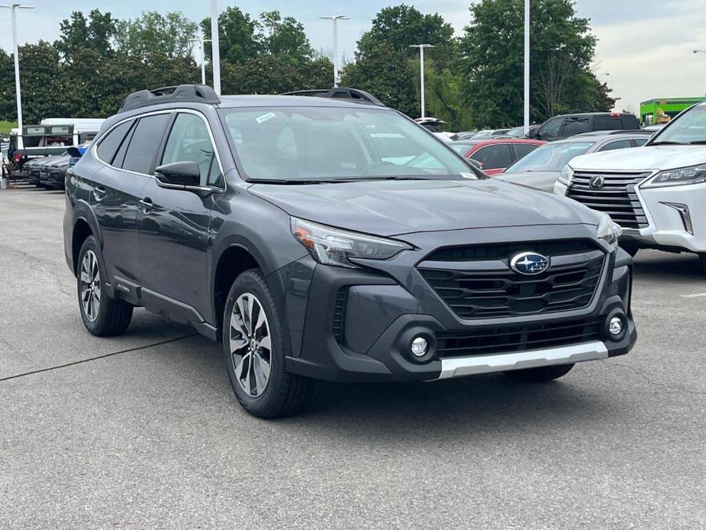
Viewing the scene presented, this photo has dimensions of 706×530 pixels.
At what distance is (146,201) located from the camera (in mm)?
6562

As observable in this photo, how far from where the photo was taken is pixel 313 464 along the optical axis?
4.64 metres

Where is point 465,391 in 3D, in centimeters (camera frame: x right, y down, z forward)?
(63, 71, 588)

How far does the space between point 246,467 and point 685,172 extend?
6361 millimetres

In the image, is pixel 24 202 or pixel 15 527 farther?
pixel 24 202

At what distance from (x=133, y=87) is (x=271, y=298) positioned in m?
72.2

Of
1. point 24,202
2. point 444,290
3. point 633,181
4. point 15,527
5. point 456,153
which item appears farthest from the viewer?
point 24,202

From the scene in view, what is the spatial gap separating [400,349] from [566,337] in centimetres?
89

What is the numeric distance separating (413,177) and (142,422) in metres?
2.04

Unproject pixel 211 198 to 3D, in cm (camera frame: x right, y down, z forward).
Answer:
(-79, -37, 579)

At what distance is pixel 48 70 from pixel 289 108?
68916 millimetres

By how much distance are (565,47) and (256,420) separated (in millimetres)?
55430

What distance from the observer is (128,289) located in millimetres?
6969

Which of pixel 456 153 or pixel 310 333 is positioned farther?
pixel 456 153

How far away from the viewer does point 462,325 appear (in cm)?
473

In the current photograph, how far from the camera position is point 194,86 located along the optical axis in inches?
265

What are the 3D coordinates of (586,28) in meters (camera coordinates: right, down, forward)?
(13.30, -13.45, 59.62)

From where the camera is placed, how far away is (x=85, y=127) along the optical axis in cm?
4775

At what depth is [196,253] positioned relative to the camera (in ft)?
19.2

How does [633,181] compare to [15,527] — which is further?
[633,181]

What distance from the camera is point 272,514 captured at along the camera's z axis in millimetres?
4035

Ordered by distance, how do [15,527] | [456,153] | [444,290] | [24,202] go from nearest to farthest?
[15,527]
[444,290]
[456,153]
[24,202]

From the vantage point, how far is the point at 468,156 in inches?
674
